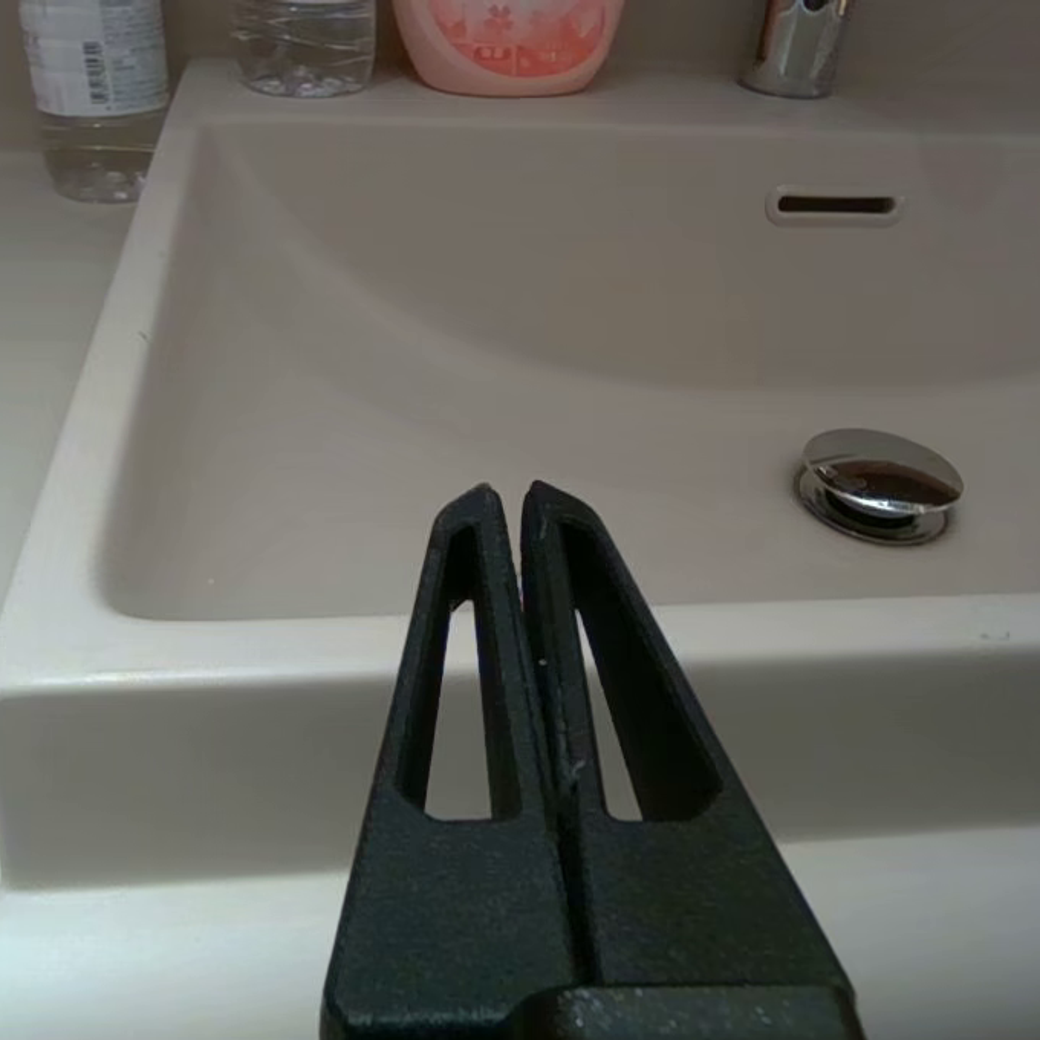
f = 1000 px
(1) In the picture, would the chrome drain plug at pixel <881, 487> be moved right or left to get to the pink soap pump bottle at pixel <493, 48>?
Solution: left
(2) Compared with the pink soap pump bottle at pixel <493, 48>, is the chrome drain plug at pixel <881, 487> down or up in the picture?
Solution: down
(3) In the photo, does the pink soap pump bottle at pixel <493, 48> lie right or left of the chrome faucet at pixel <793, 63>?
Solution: left
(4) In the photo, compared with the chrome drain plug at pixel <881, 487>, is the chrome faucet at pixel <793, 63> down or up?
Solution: up
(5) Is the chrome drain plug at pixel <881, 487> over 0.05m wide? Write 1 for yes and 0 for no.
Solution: 1
